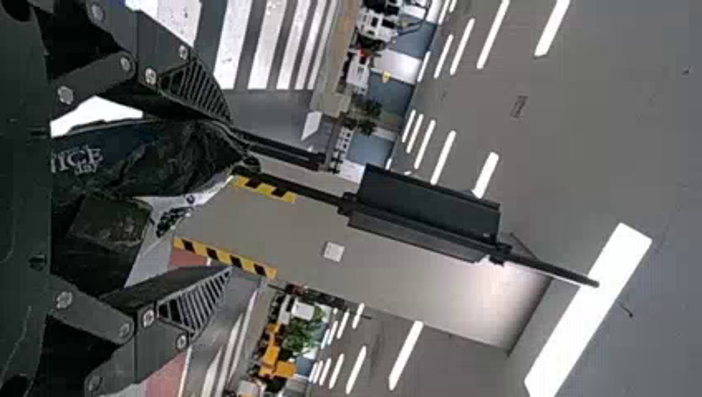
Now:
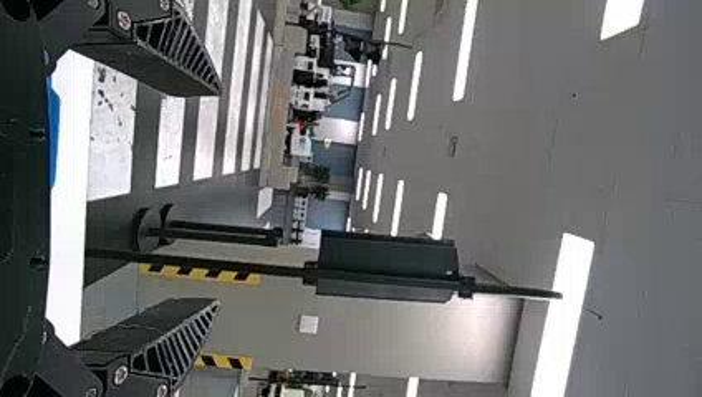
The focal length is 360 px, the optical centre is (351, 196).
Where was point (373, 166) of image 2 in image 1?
[427, 110]
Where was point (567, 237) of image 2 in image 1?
[621, 227]
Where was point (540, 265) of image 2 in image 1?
[582, 248]
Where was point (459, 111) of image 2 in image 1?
[537, 68]
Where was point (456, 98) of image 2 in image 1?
[538, 52]
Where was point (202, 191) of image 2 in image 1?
[255, 101]
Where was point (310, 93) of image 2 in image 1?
[378, 19]
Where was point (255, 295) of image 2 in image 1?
[288, 213]
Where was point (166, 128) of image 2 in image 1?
[229, 29]
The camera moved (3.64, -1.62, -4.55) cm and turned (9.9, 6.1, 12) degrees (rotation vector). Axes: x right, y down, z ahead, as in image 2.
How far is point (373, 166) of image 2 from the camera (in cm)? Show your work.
Same point in image 1: (427, 110)
Lens distortion: small
Without the rotation = (427, 110) rotated by (-9.9, -6.1, -12) degrees = (374, 165)
Shift in x = 374 - 373 = 1 px, too small to triangulate
Estimated depth: about 891.4 cm
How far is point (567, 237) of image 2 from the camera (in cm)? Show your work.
Same point in image 1: (621, 227)
Lens distortion: small
Without the rotation = (621, 227) rotated by (-9.9, -6.1, -12) degrees = (576, 236)
Shift in x = 576 - 567 = 9 px, too small to triangulate
Estimated depth: about 217.6 cm
